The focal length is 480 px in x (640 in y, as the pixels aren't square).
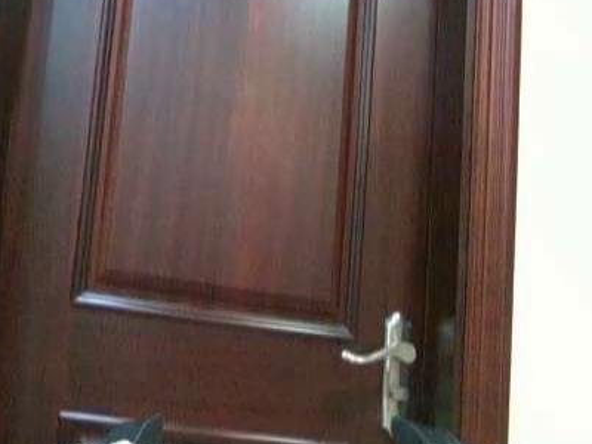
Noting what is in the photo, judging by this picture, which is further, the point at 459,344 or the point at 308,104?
the point at 308,104

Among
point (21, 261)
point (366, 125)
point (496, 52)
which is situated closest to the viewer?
point (21, 261)

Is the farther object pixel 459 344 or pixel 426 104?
pixel 426 104

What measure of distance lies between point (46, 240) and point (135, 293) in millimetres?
148

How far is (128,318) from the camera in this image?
71.7 centimetres

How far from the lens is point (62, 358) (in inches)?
27.11

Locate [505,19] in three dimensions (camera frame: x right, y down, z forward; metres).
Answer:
(0.315, -0.229, 0.779)

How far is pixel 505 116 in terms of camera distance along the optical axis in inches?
29.74

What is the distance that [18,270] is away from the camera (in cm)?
69.0

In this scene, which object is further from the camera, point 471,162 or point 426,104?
point 426,104

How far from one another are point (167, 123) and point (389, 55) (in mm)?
388

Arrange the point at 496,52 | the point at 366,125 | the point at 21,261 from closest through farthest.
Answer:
1. the point at 21,261
2. the point at 496,52
3. the point at 366,125

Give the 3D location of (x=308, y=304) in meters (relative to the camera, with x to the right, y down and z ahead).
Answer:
(0.018, 0.099, 0.777)

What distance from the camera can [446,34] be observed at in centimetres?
85.3

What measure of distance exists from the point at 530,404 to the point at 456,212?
23.7 centimetres

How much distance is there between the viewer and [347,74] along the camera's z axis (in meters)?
0.839

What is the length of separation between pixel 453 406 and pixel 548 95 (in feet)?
1.292

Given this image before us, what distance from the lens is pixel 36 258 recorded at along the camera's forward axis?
69.8cm

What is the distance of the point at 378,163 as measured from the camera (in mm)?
829

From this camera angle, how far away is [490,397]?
2.261 ft

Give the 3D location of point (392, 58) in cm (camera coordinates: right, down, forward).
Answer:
(16.3, -20.9, 85.8)

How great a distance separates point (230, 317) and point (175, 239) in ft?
0.417

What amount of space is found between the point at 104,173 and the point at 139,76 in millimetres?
132
